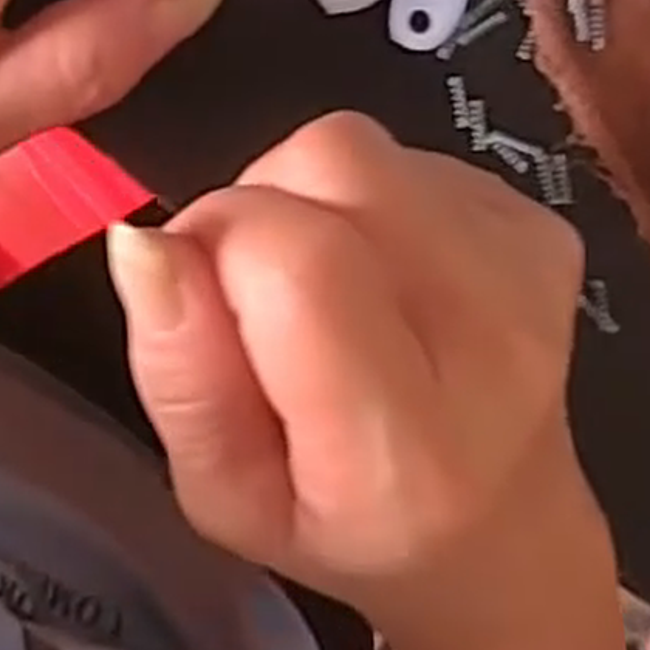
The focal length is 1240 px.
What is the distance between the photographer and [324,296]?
0.192 m

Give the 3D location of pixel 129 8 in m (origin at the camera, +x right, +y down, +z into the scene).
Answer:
(-0.038, -0.062, 0.236)

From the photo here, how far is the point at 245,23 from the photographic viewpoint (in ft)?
0.899

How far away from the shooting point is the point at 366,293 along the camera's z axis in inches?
7.71

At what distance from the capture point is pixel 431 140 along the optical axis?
0.925 ft

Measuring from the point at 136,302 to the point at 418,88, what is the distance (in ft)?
0.348

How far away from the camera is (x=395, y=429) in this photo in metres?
0.197

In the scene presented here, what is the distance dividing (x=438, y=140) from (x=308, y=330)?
0.337ft

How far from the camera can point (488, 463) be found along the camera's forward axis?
0.206 meters

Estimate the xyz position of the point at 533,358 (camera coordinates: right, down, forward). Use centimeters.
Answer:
(3.5, 0.5, 21.5)

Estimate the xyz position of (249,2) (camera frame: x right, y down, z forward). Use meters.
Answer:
(-0.017, -0.073, 0.272)

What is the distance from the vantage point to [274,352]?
19.7 centimetres

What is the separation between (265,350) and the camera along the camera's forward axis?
0.648 ft

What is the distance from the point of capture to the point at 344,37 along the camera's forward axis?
0.276m
